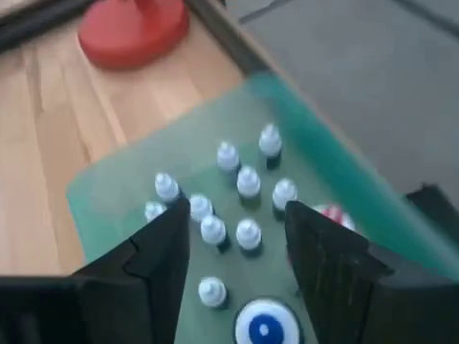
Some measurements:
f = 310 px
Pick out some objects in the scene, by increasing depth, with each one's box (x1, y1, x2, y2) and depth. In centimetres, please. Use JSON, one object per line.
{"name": "small white-capped bottle", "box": [198, 276, 229, 309], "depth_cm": 19.6}
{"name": "small white-capped bottle", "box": [236, 219, 263, 257], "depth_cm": 21.0}
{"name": "small white-capped bottle", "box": [201, 215, 230, 253], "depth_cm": 21.9}
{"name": "small white-capped bottle", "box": [272, 179, 297, 221], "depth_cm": 21.9}
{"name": "small white-capped bottle", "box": [189, 194, 215, 223], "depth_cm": 22.7}
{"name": "white blue round object", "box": [237, 165, 261, 198], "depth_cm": 23.2}
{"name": "small white-capped bottle", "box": [236, 165, 261, 210], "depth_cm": 23.2}
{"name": "small white-capped bottle", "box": [155, 173, 182, 206], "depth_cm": 24.4}
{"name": "small white-capped bottle", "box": [259, 123, 282, 170], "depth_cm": 24.6}
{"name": "small white-capped bottle", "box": [217, 141, 241, 185], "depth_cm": 24.8}
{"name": "red round base", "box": [78, 0, 188, 69], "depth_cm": 38.6}

